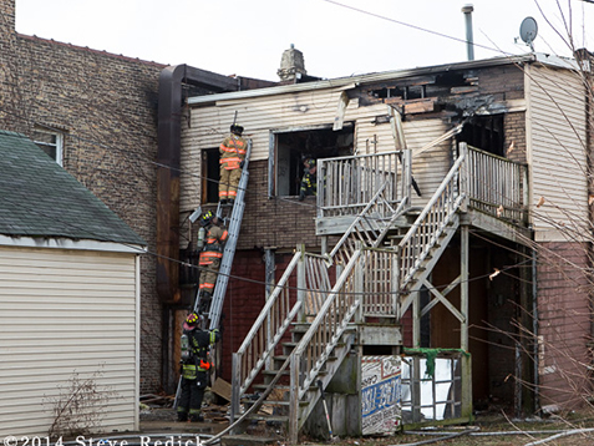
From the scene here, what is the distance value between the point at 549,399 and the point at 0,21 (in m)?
13.5

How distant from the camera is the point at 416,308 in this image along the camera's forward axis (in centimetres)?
1623

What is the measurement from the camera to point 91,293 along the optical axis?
49.9 ft

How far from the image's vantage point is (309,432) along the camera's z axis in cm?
1359

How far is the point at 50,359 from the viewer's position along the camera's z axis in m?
14.5

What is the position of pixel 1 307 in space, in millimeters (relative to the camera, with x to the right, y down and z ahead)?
(-4396, 1253, 13889)

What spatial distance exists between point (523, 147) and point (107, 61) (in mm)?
9785

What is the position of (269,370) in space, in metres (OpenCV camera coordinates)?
(-0.41, 2.21, 13.83)

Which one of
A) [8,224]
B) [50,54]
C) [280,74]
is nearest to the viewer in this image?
[8,224]

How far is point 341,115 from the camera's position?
2005cm

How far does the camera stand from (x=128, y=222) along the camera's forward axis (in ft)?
70.1

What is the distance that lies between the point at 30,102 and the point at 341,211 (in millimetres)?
7454

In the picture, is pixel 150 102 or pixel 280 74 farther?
pixel 280 74

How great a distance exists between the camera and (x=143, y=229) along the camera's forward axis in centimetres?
2174

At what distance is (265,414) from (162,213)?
8.96 meters

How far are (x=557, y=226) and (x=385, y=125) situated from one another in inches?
451

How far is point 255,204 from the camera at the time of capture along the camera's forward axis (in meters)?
21.2

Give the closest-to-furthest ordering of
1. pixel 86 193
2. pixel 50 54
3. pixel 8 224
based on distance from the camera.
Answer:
pixel 8 224, pixel 86 193, pixel 50 54

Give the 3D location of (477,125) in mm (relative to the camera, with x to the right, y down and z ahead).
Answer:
(3757, -2034, 19151)

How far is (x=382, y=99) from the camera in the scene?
19579 mm

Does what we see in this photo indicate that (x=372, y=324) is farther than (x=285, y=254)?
No

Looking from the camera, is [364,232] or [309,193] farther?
[309,193]

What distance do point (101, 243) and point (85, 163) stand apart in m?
6.10
